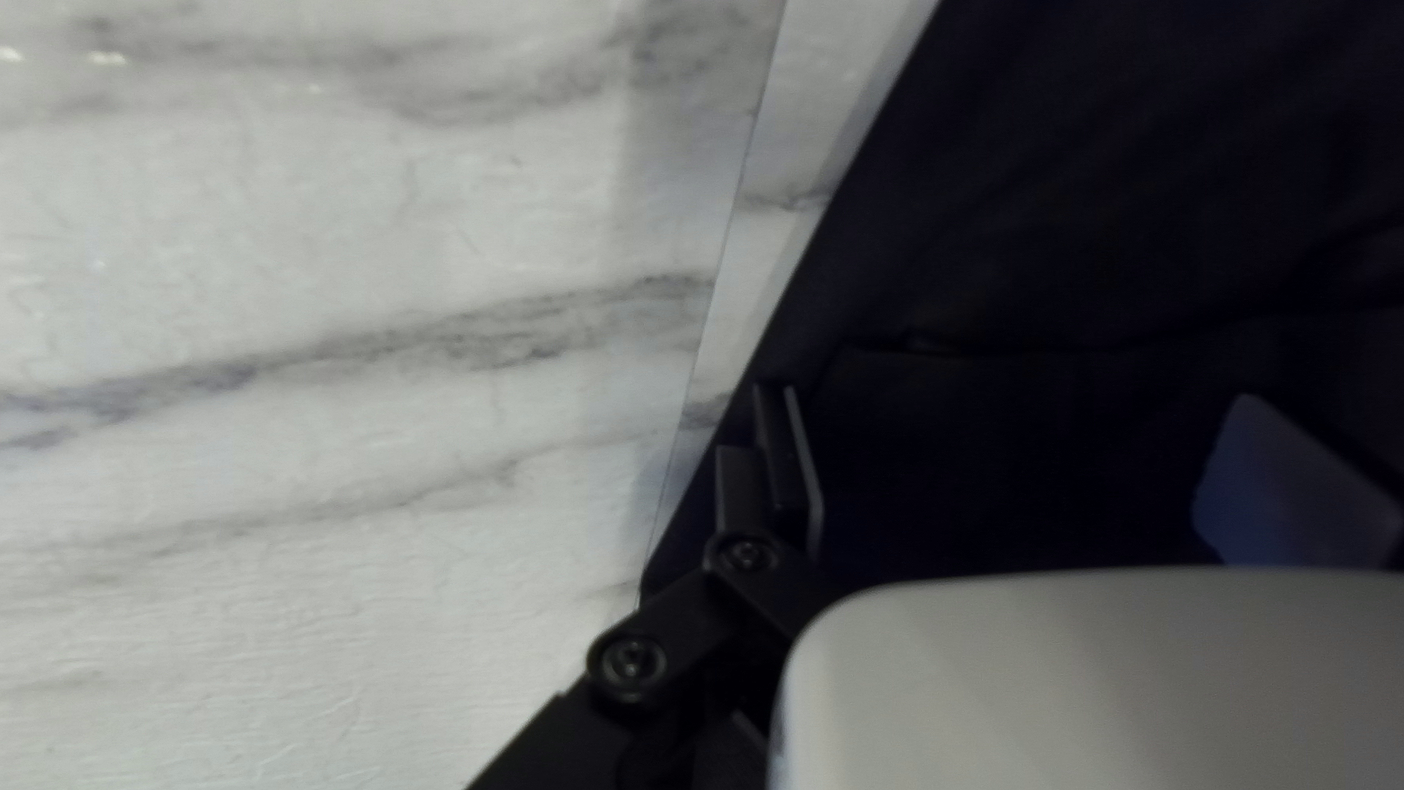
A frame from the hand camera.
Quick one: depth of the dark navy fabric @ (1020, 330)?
It's 0.159 m away.
